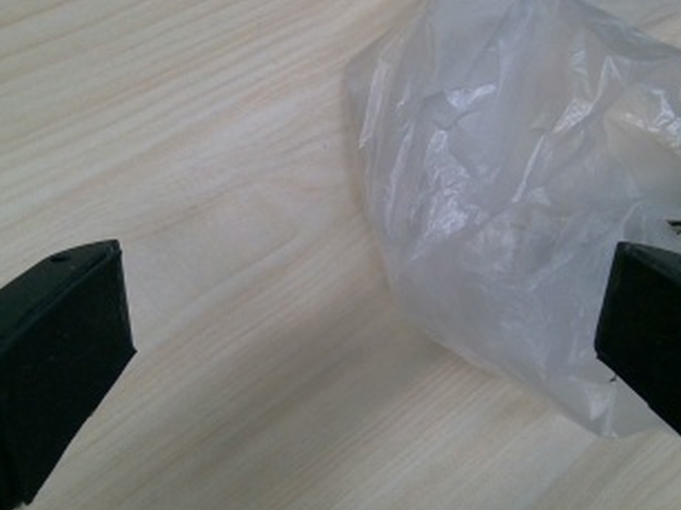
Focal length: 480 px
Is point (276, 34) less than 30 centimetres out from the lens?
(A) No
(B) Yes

(B)

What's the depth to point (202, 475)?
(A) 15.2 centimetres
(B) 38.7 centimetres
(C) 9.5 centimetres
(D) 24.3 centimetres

(A)

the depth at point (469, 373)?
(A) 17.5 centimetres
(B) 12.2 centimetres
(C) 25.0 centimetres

(A)

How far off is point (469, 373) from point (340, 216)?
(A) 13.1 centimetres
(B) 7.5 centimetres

(B)

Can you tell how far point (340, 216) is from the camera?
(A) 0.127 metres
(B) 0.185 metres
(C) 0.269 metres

(B)

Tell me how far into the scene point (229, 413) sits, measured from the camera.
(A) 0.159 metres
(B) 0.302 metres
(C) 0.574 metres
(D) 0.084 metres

(A)

